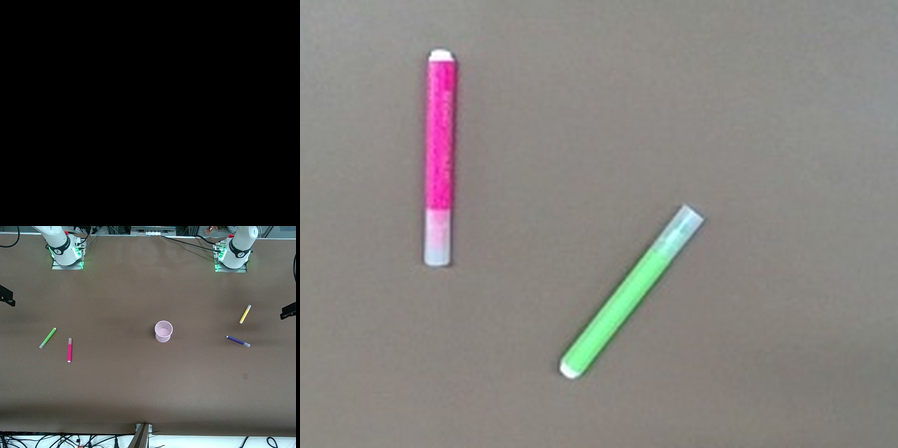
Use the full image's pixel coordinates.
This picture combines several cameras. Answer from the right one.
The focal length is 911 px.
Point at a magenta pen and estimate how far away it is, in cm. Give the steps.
Position in the image: (441, 160)
Edge pixels: (440, 50), (440, 265)
Size in the image = 265 - 50 = 215 px
Physical size ≈ 13.4 cm
Depth = focal length * physical size / size in the image = 911 * 13.4 / 215 = 56.8 cm
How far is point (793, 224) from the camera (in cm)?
57.0
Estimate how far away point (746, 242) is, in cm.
57.3
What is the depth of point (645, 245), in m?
0.576
